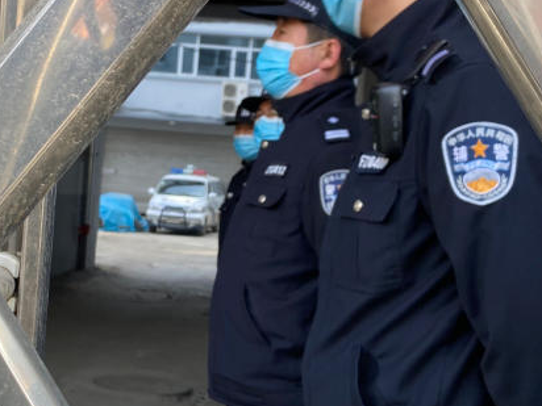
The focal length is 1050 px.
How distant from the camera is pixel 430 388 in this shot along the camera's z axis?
1639 mm

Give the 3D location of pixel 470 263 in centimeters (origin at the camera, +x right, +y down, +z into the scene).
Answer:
(30, 9, 157)

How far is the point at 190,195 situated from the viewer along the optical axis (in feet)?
84.3

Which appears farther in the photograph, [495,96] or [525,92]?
[495,96]

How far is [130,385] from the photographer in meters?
6.87

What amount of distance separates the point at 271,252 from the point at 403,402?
1380 mm

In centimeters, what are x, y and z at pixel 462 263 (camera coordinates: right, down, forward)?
(29, 9, 158)

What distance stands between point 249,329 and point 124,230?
22114 mm

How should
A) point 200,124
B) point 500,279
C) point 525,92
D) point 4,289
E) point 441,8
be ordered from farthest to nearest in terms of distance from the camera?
point 200,124 → point 441,8 → point 500,279 → point 4,289 → point 525,92

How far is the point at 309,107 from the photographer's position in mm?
3123

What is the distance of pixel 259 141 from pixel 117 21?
398 centimetres

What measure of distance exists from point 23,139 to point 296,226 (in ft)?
7.66

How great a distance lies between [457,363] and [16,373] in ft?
3.05

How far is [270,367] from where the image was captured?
115 inches

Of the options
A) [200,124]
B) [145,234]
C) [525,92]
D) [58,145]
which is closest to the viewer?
[58,145]

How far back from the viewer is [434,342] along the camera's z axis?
5.46ft

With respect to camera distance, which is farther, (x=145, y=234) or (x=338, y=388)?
(x=145, y=234)

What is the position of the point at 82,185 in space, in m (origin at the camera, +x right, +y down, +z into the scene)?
(-2.52, -0.23, 13.86)

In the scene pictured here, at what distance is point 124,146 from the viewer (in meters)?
31.8

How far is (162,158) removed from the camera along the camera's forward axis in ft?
104

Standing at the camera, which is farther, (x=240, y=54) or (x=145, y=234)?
(x=240, y=54)

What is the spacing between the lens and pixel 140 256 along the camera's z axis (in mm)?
18070

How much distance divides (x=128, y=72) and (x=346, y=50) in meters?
2.43
